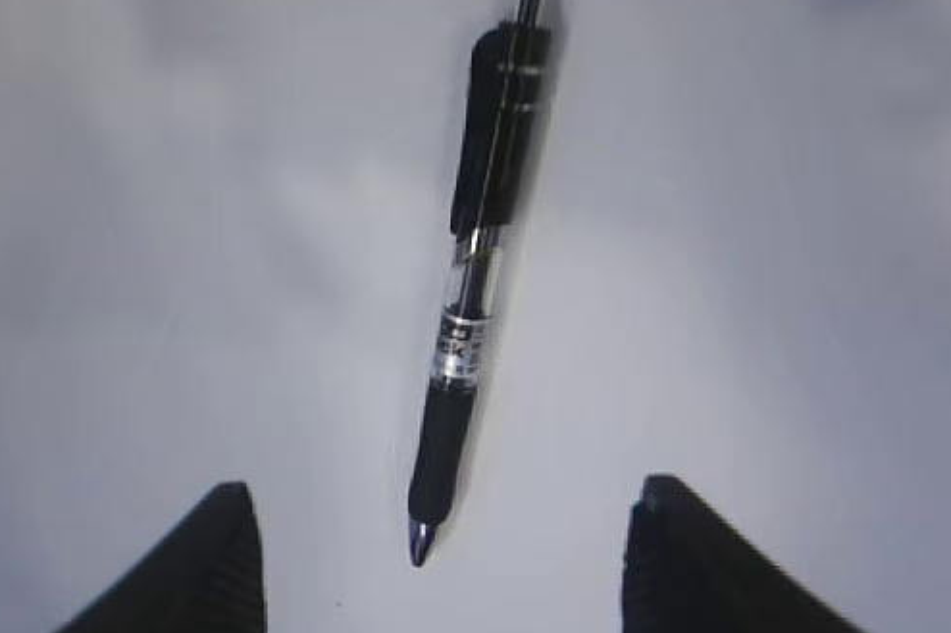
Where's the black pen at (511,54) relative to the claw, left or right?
right
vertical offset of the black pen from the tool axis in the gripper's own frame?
up 3.9 centimetres
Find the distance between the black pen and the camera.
19.8 centimetres
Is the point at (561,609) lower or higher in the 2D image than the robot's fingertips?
lower
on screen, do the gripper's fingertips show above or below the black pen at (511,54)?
below
